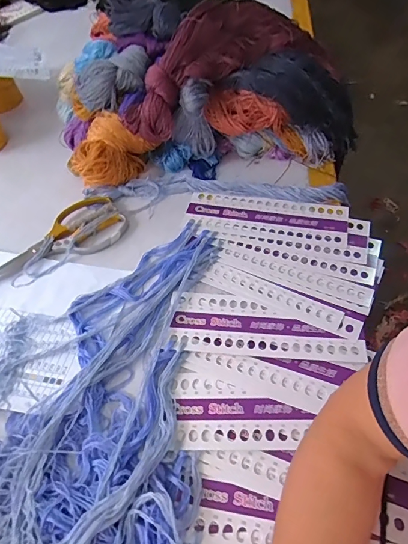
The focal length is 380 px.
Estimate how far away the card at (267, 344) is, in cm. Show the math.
Edges: (171, 330), (364, 344)
Physical size ≈ 23.5 cm
Apparent size = sqrt((364 - 171)^2 + (344 - 330)^2) = 194 px
Depth = focal length * physical size / apparent size = 380 * 23.5 / 194 = 46.0 cm
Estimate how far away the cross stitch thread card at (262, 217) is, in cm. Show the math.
Edges: (186, 209), (354, 230)
Physical size ≈ 25.5 cm
Apparent size = sqrt((354 - 186)^2 + (230 - 209)^2) = 169 px
Depth = focal length * physical size / apparent size = 380 * 25.5 / 169 = 57.3 cm
